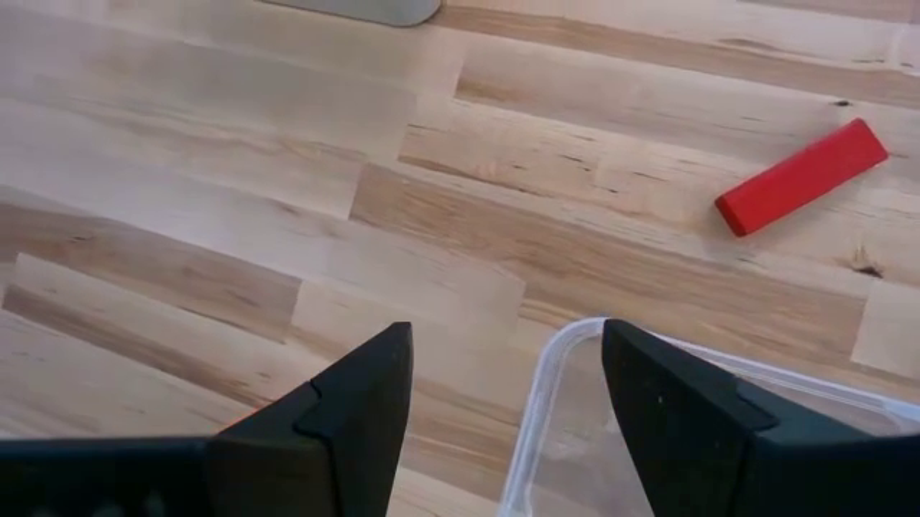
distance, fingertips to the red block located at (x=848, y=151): 23.2 cm
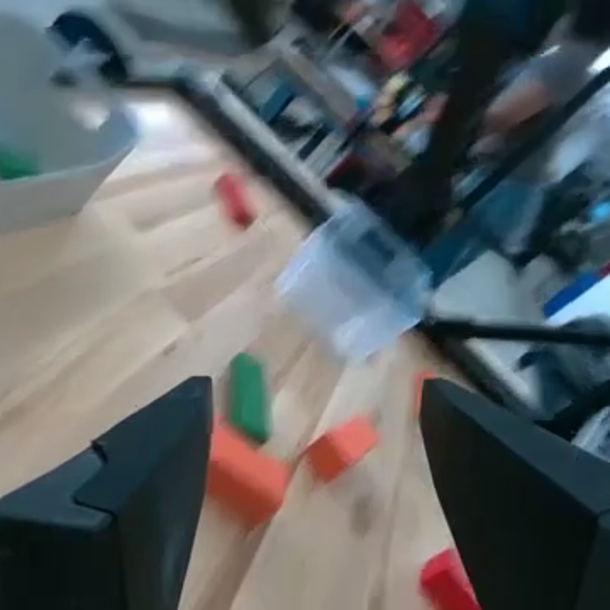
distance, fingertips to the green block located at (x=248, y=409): 29.0 cm
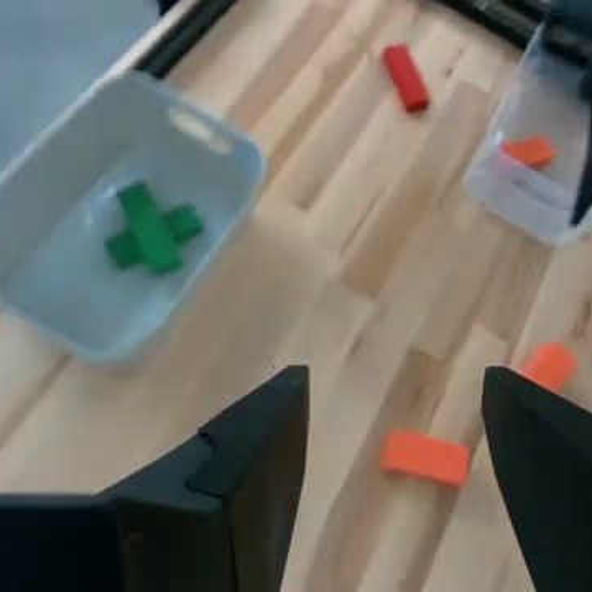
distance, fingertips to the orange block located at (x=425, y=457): 30.5 cm
